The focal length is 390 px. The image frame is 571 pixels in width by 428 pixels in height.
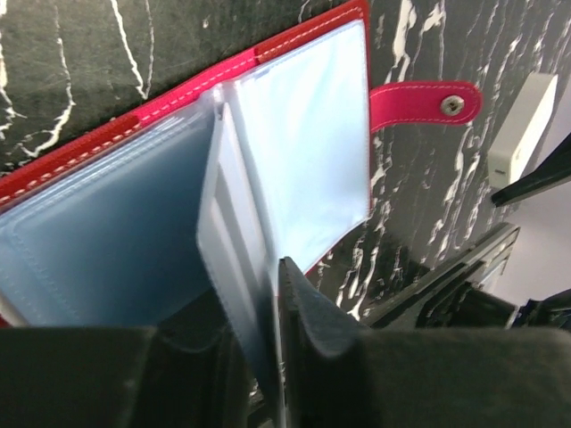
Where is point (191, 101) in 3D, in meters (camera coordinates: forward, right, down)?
(0.106, -0.026, -0.031)

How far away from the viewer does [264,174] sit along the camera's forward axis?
131 mm

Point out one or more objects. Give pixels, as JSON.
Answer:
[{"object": "thin light-blue leaf", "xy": [232, 227]}]

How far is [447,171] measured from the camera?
301mm

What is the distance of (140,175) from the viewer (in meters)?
0.099

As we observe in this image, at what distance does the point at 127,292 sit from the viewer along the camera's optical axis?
0.354 ft

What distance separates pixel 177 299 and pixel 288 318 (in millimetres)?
51

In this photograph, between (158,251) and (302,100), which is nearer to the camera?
(158,251)

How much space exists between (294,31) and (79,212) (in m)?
0.085

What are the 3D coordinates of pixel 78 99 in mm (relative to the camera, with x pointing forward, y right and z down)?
(86, -47, -26)

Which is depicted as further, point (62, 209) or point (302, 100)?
point (302, 100)

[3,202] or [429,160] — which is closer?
[3,202]

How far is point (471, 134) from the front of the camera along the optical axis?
0.312 metres

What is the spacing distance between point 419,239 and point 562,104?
459 mm

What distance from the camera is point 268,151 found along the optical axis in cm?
12.9

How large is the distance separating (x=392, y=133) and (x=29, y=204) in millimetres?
174

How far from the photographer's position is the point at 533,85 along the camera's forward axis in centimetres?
38.0

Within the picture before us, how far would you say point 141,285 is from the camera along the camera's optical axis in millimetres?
111
